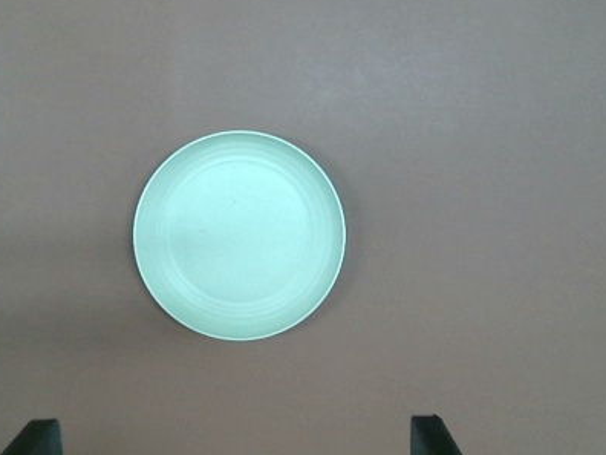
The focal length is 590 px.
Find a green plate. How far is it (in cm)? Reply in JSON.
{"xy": [239, 232], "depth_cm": 64.8}
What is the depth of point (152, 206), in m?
0.632
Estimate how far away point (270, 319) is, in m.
0.648
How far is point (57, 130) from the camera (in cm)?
63.5
